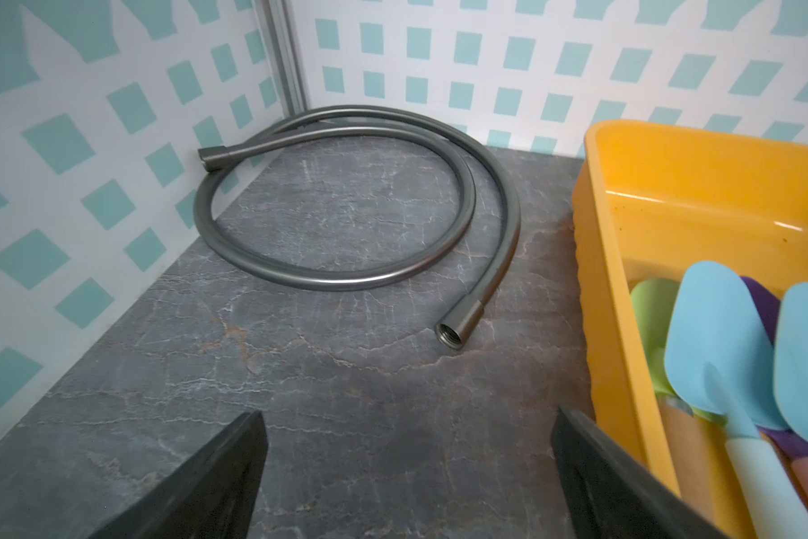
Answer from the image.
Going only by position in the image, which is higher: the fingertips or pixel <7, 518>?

The fingertips

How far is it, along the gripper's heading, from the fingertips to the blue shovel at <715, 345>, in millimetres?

81 mm

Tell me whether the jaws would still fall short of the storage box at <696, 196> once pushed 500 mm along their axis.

Nope

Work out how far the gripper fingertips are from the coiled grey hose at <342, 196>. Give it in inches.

9.9 in

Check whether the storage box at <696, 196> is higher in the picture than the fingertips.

Yep

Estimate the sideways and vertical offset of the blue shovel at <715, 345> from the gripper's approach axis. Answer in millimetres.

Right 192 mm, then down 39 mm

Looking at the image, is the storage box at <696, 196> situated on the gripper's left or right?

Right

